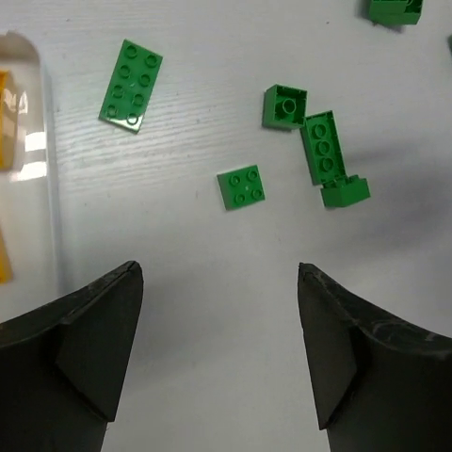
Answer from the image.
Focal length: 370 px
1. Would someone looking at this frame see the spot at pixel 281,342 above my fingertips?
No.
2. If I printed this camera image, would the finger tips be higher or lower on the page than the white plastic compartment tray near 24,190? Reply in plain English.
In the camera image, the finger tips appear lower than the white plastic compartment tray near 24,190.
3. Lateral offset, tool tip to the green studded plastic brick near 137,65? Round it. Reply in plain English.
The side-to-side move that centers the gripper on the green studded plastic brick near 137,65 is 7 centimetres left.
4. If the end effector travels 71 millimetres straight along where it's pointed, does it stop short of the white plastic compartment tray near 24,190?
yes
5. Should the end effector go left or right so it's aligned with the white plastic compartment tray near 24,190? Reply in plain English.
From the hand's current position, the white plastic compartment tray near 24,190 is to the left.
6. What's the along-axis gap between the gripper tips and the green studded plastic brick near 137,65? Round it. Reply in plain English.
Moving straight along its axis, the tool tip reaches the level of the green studded plastic brick near 137,65 after 20 centimetres.
